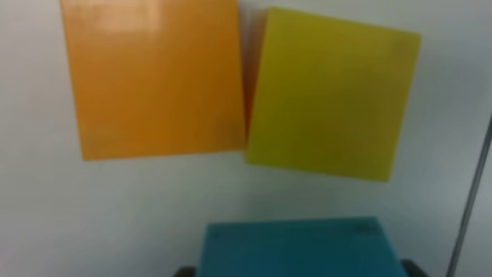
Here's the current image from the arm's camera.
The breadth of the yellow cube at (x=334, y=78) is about 4.2 centimeters.
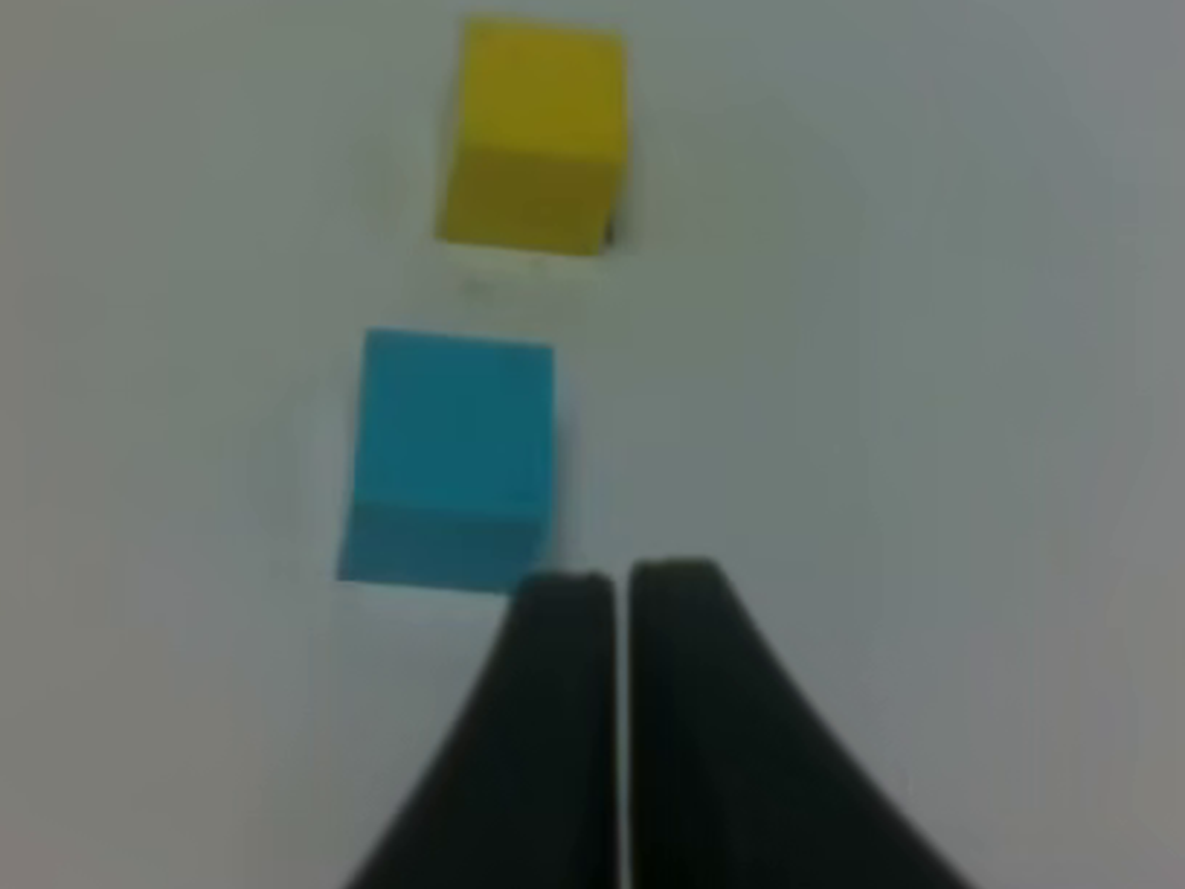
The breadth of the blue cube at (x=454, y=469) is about 4.0 centimeters.
